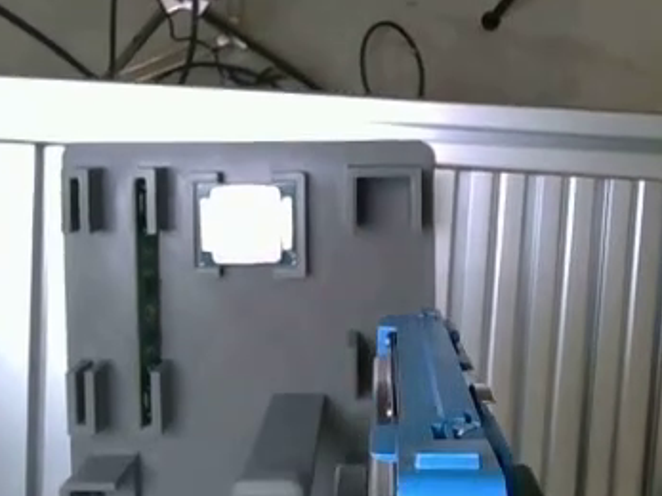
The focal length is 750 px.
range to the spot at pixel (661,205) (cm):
41.9
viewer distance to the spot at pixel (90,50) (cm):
124.8
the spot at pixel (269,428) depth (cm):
37.3
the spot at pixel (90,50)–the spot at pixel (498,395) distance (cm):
103.8
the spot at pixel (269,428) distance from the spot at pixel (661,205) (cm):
25.0
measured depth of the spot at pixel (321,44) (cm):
122.7
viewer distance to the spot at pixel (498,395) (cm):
43.6
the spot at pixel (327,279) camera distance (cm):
42.4
